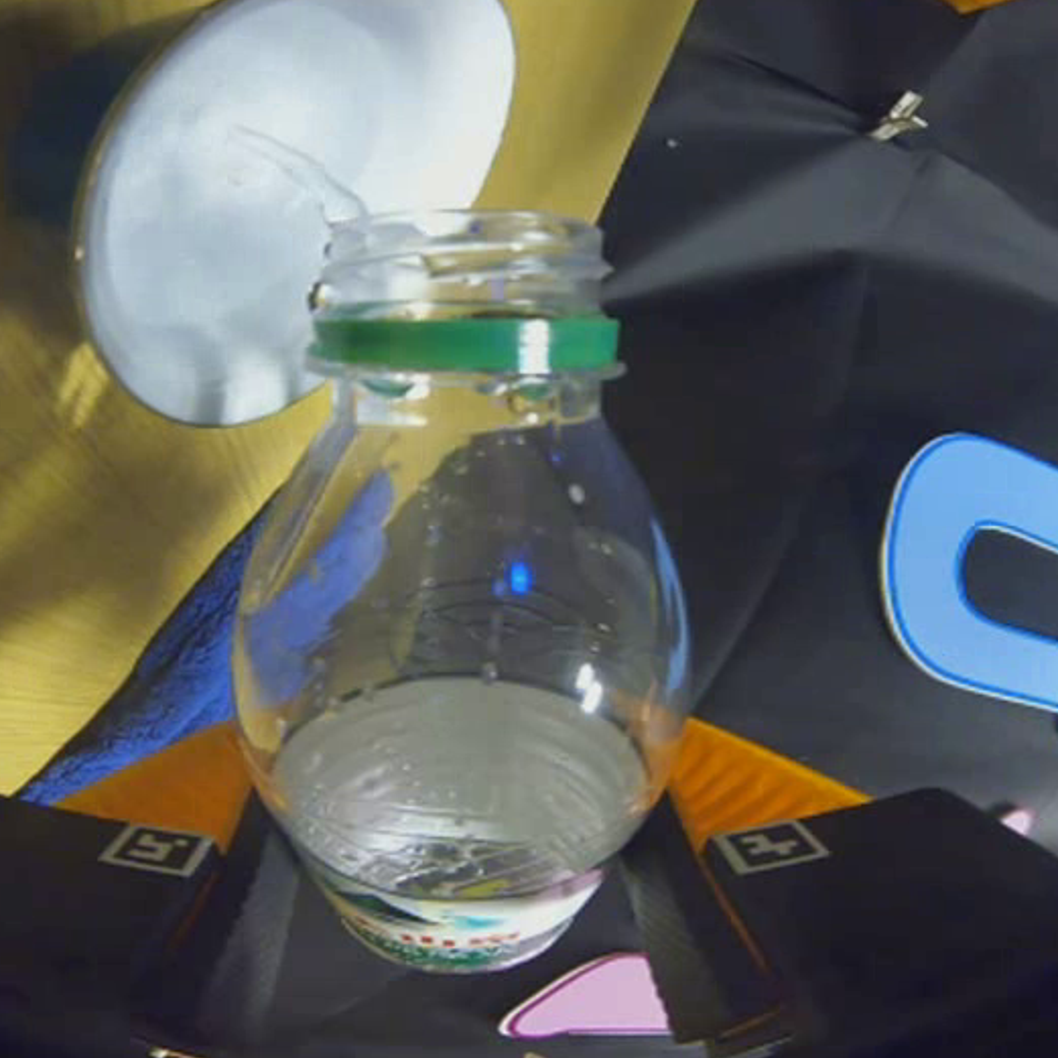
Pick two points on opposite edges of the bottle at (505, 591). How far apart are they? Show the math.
True size: about 6.2 cm
Edge pixels: (240, 591), (679, 591)
Apparent size = 679 - 240 = 439 px
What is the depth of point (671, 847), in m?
0.086
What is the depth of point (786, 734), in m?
0.399
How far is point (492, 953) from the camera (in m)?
0.103
